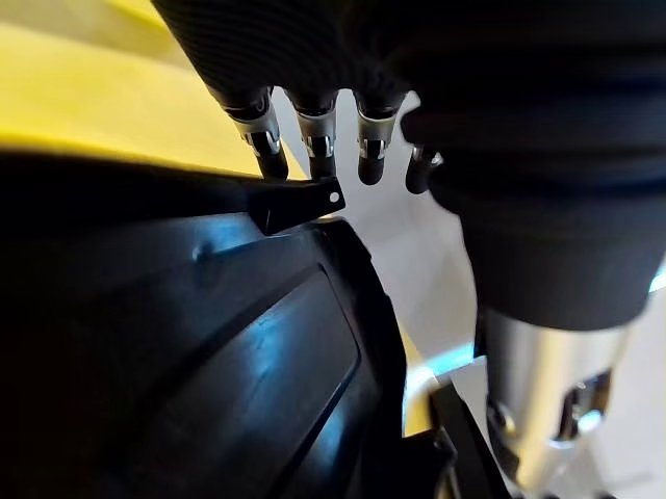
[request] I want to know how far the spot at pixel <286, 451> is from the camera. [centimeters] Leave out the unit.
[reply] 13.1
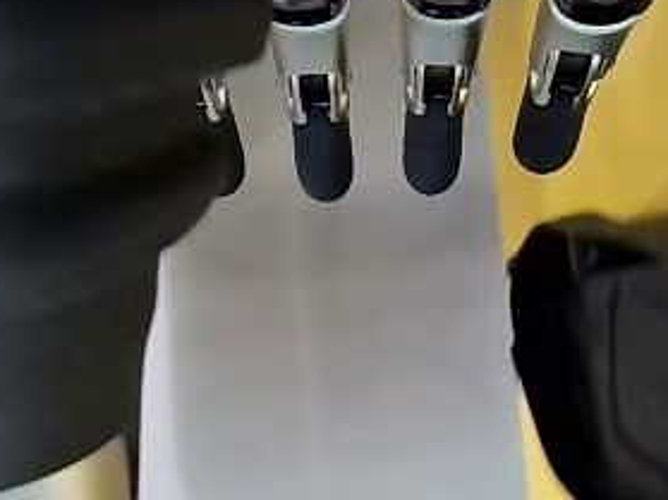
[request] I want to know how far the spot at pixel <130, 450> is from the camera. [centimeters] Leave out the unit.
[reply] 8.6
